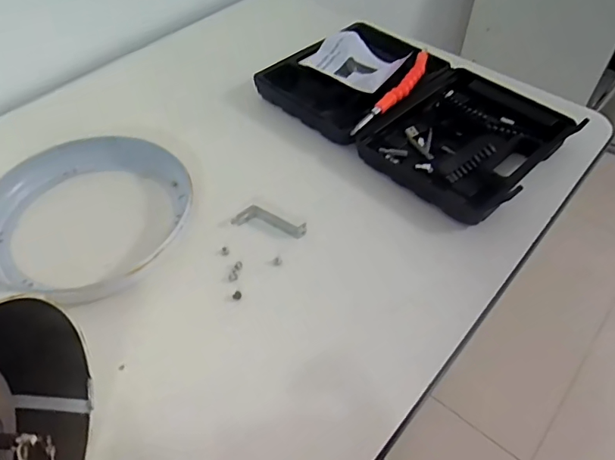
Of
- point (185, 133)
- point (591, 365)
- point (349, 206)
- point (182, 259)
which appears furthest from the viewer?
point (591, 365)

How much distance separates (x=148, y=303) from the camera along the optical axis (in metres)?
0.44

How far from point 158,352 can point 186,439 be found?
0.08 metres

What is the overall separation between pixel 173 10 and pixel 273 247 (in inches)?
23.99

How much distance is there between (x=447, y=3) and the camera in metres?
1.28

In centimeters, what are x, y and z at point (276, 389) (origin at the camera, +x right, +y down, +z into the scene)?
(-2.4, 12.7, 39.9)

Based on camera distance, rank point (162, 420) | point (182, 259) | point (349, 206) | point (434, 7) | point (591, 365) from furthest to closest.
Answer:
point (434, 7), point (591, 365), point (349, 206), point (182, 259), point (162, 420)

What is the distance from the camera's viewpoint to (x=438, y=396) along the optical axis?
3.687ft

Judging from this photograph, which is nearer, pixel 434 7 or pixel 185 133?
pixel 185 133

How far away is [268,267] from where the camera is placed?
18.70 inches

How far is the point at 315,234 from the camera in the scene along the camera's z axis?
0.50m

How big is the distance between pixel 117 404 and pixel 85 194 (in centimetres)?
24.4

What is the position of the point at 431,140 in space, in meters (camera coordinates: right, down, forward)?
(0.141, -0.102, 0.572)

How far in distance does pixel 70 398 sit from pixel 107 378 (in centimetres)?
4.3

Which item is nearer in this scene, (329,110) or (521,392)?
(329,110)

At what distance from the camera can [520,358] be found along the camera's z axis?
3.585 feet

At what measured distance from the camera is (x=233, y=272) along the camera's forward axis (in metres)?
0.47

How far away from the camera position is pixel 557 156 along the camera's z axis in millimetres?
674

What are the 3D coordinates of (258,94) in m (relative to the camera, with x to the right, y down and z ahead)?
(-0.061, -0.169, 0.623)

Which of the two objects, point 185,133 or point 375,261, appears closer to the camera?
point 375,261

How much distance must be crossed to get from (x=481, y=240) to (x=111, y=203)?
1.259ft

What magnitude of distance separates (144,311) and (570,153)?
55.3 centimetres

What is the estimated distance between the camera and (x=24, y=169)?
0.53 metres
